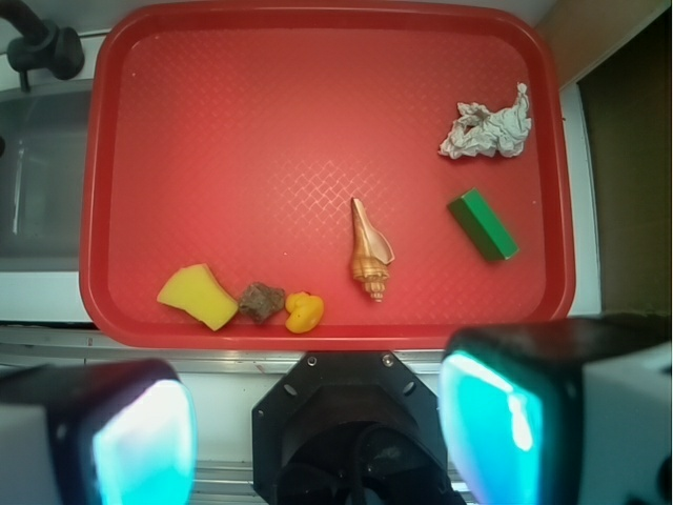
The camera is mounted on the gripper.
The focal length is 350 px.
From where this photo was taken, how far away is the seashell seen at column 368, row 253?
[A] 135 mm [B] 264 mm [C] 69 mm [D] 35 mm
B
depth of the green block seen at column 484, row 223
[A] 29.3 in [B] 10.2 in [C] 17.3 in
B
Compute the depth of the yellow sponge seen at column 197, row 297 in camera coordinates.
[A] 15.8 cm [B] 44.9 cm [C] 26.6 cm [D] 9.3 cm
C
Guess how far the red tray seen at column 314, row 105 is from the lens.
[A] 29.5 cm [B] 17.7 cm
A
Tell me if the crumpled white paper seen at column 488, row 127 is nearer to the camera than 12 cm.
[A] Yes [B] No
B
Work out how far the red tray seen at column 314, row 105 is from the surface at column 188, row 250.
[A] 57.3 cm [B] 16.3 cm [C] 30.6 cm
B
